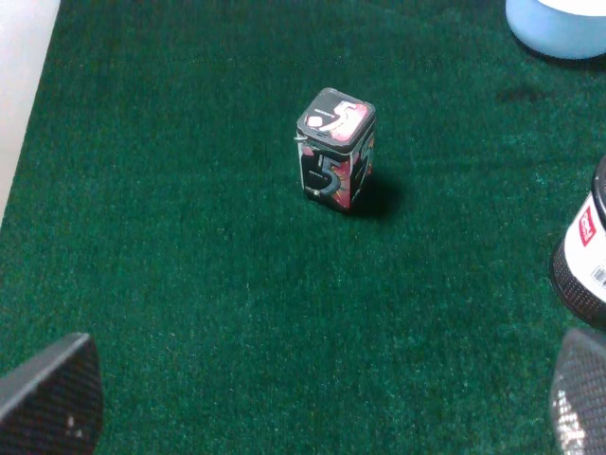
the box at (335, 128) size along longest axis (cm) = 8
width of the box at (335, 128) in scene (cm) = 6
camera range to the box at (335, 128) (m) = 0.38
